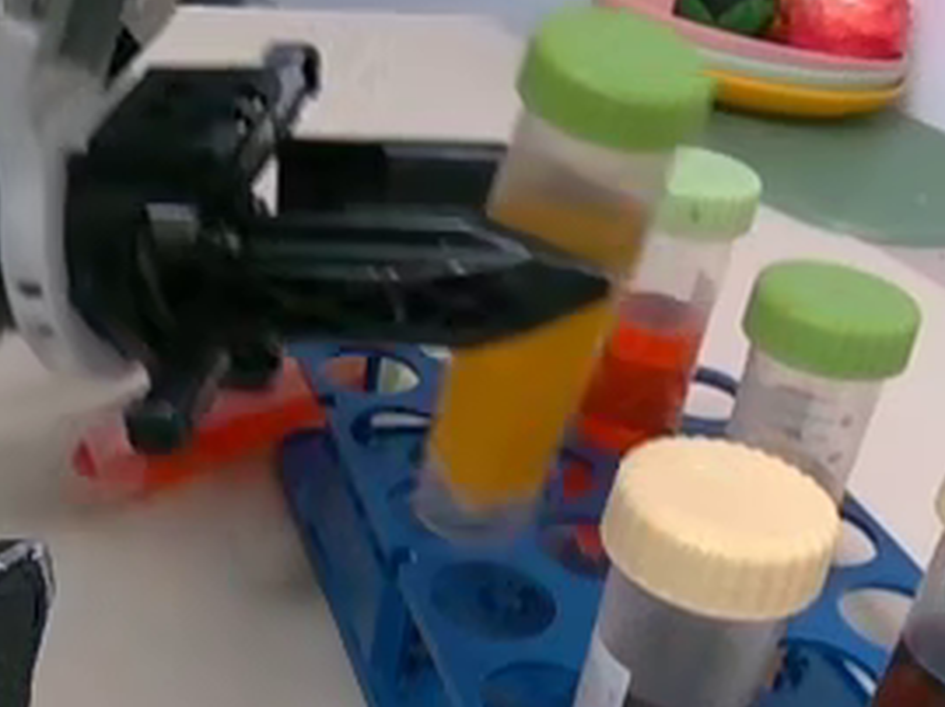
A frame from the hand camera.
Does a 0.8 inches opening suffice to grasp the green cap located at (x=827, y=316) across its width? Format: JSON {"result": false}
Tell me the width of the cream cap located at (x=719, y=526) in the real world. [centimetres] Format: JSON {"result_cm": 3.2}
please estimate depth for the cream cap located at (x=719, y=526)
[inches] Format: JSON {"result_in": 7.9}
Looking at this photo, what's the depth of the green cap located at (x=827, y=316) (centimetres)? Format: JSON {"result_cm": 27.2}
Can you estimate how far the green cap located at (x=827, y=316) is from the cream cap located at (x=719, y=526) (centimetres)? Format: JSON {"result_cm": 9.1}
